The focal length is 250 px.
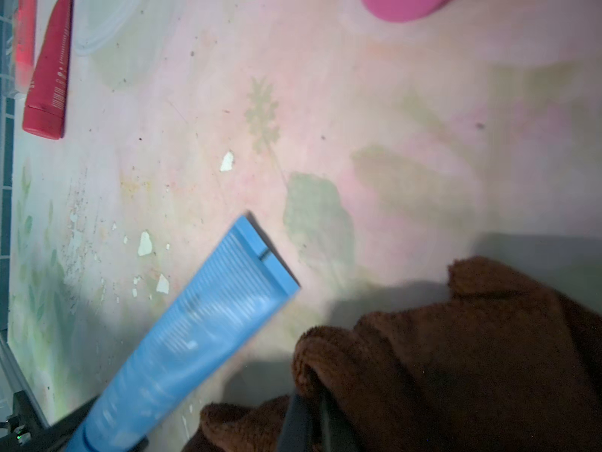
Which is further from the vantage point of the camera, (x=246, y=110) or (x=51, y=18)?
(x=51, y=18)

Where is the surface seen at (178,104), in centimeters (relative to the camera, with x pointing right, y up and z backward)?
(-8.2, 7.6, -17.4)

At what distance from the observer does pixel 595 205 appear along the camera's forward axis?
0.063 metres

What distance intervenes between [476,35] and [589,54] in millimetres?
28

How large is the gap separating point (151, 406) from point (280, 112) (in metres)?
0.152

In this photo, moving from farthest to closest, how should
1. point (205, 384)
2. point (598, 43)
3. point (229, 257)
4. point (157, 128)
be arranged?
1. point (157, 128)
2. point (205, 384)
3. point (229, 257)
4. point (598, 43)

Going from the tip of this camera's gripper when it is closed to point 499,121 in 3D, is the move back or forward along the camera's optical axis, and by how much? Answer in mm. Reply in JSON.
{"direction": "back", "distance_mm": 19}

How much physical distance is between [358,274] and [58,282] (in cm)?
37.5

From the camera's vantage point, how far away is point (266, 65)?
130 mm

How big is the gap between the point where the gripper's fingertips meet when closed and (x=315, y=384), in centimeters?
2.1

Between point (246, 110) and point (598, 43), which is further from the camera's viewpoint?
point (246, 110)

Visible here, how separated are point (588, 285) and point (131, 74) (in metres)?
0.292

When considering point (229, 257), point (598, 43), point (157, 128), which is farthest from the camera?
point (157, 128)

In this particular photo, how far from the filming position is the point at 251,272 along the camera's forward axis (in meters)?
0.112

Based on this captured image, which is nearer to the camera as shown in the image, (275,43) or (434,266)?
(434,266)

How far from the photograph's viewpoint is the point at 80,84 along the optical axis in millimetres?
279

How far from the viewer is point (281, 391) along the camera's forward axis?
0.118m

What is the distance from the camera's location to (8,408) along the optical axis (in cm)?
40.7

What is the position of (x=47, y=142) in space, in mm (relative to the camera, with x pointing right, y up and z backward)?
(-328, 100, -341)

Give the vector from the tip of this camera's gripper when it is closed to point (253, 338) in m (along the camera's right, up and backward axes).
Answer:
(-0.027, -0.001, -0.035)

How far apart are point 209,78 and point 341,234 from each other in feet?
0.406

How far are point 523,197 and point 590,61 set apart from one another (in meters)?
0.035

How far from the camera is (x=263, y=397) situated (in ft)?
0.406

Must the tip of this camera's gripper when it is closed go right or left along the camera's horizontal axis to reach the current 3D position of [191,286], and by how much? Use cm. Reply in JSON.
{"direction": "left", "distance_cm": 5.7}

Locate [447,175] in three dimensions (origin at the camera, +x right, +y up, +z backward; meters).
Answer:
(0.048, 0.015, -0.082)

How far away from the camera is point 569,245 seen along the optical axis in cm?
6.6

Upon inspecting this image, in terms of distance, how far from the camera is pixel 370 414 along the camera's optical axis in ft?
0.214
